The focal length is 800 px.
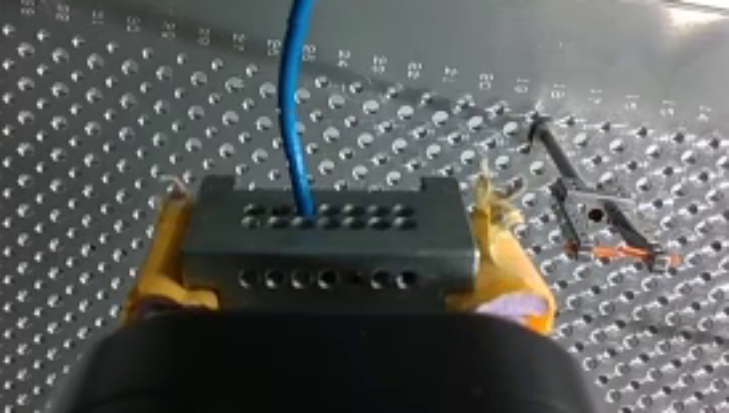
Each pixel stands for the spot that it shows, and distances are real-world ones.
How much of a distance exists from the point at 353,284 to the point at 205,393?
0.149 ft

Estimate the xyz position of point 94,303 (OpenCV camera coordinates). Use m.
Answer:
(-0.175, 0.062, 0.510)

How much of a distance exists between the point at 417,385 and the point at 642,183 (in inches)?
16.46

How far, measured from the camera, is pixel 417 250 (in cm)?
12.0

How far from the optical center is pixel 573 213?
1.105 feet

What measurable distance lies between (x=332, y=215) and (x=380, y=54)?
32.8cm

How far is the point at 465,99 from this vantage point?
453 millimetres

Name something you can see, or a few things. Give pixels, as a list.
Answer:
- connector (324,202)

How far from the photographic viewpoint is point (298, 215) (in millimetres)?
127

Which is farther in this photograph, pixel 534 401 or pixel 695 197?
pixel 695 197

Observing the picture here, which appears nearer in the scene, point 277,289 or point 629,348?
point 277,289

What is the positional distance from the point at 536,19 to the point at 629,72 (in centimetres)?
5.9

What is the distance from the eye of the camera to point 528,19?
0.434 meters

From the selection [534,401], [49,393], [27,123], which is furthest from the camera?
[49,393]

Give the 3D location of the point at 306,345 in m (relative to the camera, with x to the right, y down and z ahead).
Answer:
(-0.006, 0.015, 0.085)

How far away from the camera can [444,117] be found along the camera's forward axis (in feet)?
1.503

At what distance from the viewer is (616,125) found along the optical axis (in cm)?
45.3

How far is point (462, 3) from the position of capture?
1.419ft
